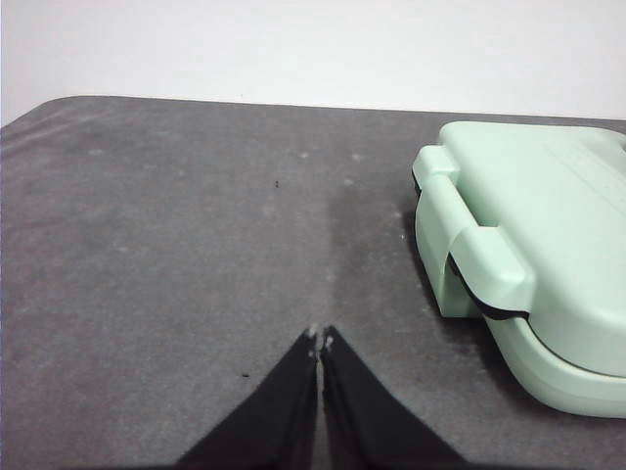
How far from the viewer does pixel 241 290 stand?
0.318 metres

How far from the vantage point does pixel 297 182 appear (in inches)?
18.37

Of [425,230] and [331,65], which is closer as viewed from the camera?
[425,230]

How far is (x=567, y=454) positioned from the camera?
225mm

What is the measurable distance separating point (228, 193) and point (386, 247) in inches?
6.65

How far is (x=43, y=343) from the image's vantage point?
26.8 cm

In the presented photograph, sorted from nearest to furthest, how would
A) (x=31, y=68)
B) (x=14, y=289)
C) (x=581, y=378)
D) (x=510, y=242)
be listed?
(x=581, y=378), (x=510, y=242), (x=14, y=289), (x=31, y=68)

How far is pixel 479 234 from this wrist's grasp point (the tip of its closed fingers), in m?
0.156

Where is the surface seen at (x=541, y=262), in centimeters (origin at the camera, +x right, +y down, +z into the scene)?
(10.8, 1.3, 21.8)

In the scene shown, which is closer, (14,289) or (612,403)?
(612,403)

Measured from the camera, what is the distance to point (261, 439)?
7.2cm

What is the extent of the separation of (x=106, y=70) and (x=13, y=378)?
537 millimetres

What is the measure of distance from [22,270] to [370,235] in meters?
0.269

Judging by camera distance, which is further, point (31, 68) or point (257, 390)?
point (31, 68)

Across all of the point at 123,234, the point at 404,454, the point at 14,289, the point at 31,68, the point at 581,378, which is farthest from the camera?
the point at 31,68

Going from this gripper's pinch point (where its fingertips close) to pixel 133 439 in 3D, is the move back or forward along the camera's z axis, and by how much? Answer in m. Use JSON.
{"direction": "forward", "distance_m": 0.098}

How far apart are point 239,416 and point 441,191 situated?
0.841ft

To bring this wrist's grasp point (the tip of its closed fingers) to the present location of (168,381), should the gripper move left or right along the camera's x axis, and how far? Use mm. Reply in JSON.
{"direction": "left", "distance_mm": 86}

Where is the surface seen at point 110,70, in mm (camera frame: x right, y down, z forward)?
(-308, -241, 653)

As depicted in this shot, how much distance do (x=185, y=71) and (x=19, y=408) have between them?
1.783 feet

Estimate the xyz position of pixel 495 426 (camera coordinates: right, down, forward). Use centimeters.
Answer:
(9.3, 10.1, 23.7)

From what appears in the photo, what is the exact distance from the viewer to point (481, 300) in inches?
8.93

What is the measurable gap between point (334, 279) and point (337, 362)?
9.38 inches

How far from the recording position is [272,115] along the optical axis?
25.38 inches

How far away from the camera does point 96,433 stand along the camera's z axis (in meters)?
0.223

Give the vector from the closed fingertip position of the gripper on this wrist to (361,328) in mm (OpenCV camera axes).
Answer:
(26, 32, 170)

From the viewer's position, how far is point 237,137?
0.565 m
